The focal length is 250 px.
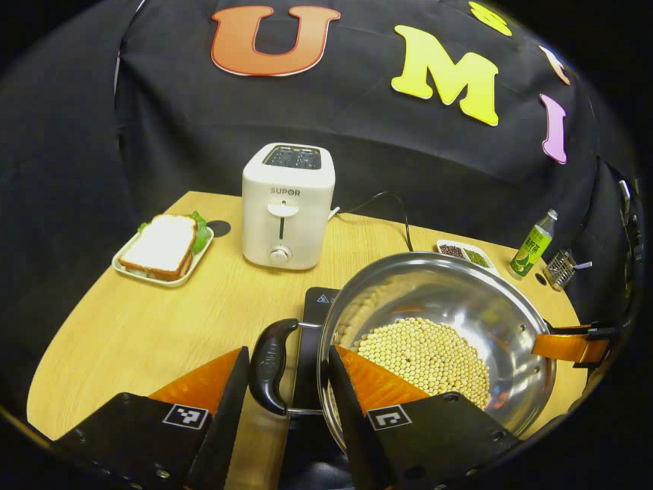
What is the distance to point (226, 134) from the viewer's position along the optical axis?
1.552 ft

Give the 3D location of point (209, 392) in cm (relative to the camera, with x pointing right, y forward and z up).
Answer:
(-5.1, 8.2, -7.7)

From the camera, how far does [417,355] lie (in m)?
0.20

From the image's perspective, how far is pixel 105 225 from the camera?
43.9 cm

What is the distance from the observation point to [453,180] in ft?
1.89

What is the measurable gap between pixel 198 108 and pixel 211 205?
273mm

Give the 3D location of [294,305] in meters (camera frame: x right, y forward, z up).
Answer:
(-0.040, 0.301, -0.089)

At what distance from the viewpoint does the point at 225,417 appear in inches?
2.69

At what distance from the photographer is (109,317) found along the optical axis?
0.632 feet

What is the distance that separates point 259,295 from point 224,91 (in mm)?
498

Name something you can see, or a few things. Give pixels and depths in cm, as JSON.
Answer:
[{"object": "plated sandwich", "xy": [164, 246], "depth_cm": 28.1}, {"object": "steel pot", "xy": [441, 299], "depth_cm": 24.7}, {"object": "white toaster", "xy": [288, 205], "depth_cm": 28.2}, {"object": "black induction cooktop", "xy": [317, 305], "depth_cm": 26.4}]

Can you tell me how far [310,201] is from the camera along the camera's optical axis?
11.29 inches

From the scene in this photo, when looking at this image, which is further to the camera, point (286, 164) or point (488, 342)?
point (286, 164)

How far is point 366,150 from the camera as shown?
1.733 ft

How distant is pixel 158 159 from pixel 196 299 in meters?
0.48

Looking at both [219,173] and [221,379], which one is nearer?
[221,379]

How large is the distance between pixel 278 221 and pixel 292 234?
0.03 m

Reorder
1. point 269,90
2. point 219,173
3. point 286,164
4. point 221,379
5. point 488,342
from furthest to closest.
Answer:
1. point 219,173
2. point 269,90
3. point 286,164
4. point 488,342
5. point 221,379
